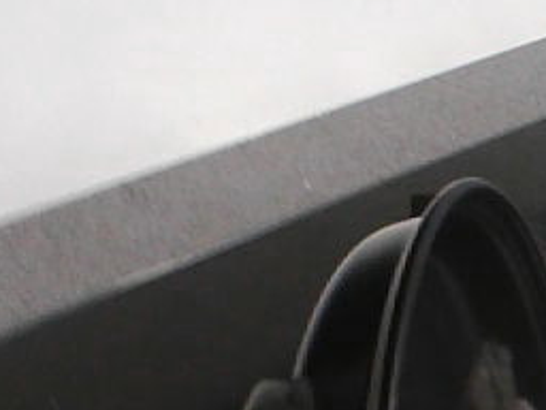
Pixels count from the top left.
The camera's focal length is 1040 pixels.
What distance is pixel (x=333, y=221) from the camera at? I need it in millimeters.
632 millimeters
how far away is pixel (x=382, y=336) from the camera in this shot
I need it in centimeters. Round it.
15 centimeters
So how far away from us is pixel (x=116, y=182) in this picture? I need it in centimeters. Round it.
67 centimeters
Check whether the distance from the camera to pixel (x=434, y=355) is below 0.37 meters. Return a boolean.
True
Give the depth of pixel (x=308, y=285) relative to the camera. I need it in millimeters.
576 millimeters
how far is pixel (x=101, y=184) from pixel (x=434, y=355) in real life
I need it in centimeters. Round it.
47 centimeters
